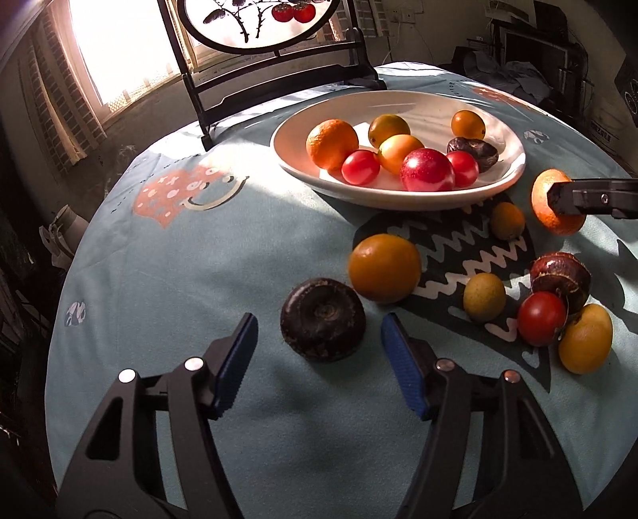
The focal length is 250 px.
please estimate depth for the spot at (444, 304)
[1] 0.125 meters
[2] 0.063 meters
[1] 0.125 meters

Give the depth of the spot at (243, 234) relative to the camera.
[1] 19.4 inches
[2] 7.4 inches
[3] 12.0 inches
[2] 7.4 inches

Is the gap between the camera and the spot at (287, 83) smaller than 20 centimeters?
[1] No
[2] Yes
[1] No

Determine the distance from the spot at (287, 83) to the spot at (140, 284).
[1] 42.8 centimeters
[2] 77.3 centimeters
[1] 42.8 centimeters

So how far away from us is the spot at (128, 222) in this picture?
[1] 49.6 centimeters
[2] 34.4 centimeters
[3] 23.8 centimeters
[3] 23.8 centimeters

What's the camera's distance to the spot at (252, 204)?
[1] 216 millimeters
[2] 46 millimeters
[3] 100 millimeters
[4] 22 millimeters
[1] 216 millimeters

